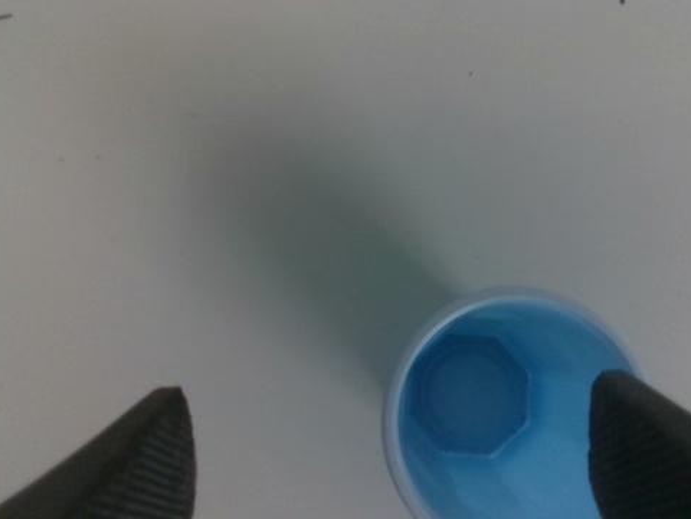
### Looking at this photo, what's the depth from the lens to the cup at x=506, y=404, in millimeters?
247 mm

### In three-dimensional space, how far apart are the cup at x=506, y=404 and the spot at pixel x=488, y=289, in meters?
0.044 m

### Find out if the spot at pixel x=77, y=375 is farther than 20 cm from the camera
yep

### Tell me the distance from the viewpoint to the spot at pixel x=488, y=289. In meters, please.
0.251 m

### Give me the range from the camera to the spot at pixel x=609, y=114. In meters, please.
0.262 m

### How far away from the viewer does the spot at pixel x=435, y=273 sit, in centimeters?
25.4 cm

